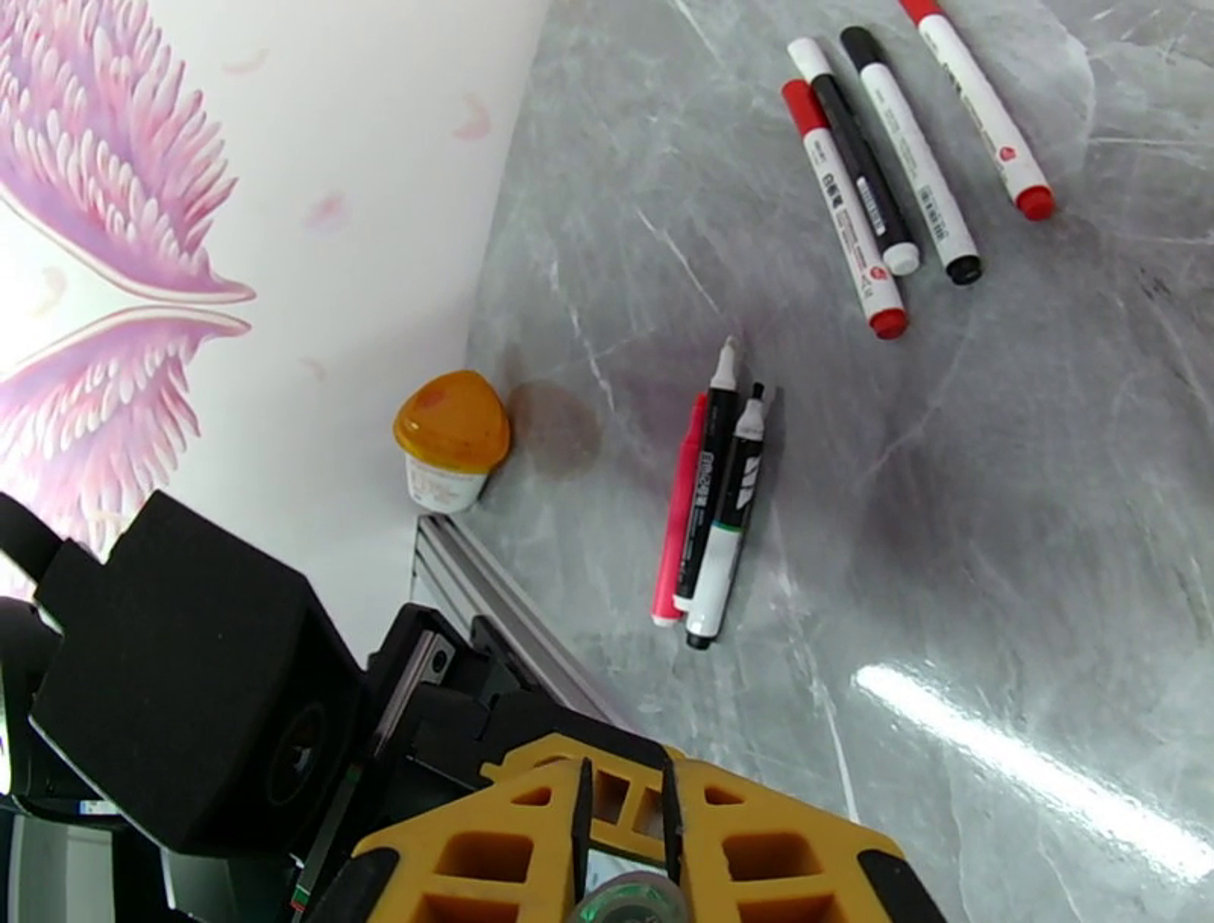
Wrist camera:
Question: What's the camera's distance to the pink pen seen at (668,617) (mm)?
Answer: About 331 mm.

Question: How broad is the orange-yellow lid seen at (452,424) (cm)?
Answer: About 8.7 cm.

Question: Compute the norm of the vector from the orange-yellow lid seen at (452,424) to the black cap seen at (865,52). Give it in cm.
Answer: About 39.6 cm.

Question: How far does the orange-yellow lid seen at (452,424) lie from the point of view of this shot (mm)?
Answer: About 499 mm.

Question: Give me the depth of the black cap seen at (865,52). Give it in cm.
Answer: About 23.0 cm.

